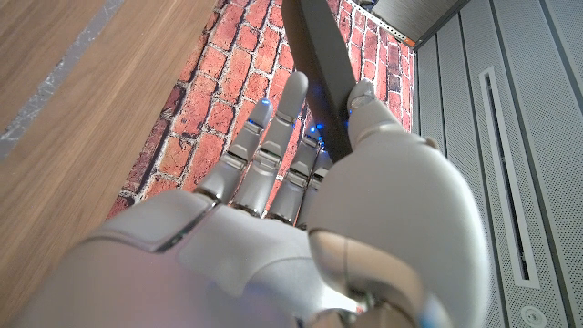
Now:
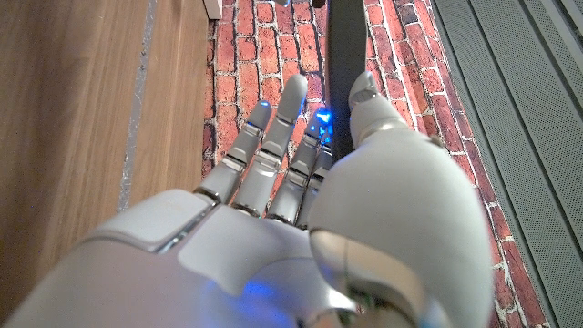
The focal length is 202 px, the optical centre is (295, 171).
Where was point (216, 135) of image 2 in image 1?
[184, 100]
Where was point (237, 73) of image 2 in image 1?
[230, 54]
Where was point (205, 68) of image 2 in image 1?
[199, 34]
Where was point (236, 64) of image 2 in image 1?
[232, 46]
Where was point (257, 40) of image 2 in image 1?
[261, 36]
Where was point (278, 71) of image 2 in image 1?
[270, 72]
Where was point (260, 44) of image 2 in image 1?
[262, 40]
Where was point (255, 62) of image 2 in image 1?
[251, 53]
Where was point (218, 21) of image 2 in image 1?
[230, 0]
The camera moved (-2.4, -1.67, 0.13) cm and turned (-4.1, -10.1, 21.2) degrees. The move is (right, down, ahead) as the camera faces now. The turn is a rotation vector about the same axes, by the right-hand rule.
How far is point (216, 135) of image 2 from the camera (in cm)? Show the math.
In image 1: (184, 100)
Lens distortion: small, but non-square pixels can throw off triangulation
Depth ≈ 57.0 cm
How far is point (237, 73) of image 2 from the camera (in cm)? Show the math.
In image 1: (230, 54)
Lens distortion: small, but non-square pixels can throw off triangulation
Depth ≈ 62.5 cm
